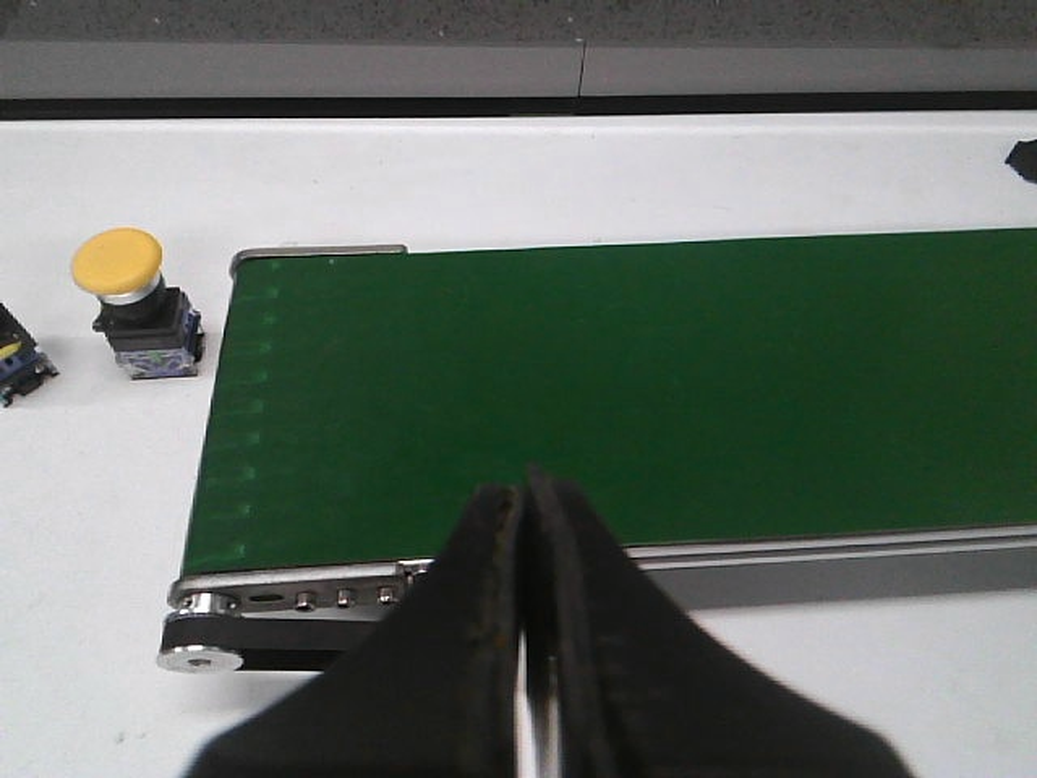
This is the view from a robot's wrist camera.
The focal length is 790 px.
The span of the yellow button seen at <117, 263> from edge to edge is 3.7cm.
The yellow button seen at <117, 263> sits 35.5cm from the camera.
